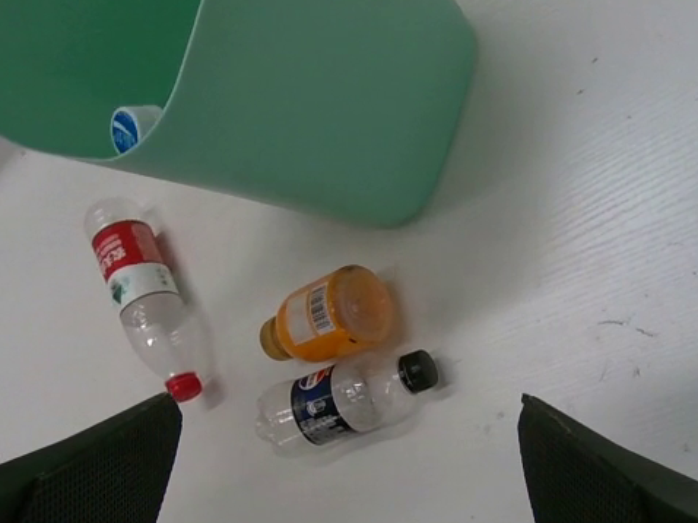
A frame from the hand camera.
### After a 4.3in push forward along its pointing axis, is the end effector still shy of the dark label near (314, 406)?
yes

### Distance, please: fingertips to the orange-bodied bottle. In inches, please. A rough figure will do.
11in

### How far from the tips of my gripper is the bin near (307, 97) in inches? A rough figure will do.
8in

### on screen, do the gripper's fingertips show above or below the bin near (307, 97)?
below

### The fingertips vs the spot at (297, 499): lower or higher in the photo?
higher

